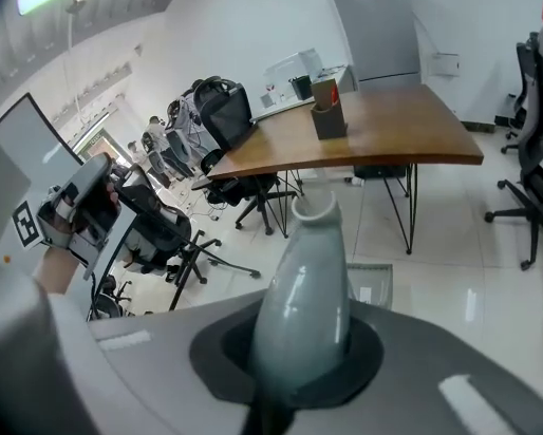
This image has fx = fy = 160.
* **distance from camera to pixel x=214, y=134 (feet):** 2.5
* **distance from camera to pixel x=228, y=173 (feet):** 2.2
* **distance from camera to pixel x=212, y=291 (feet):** 4.3
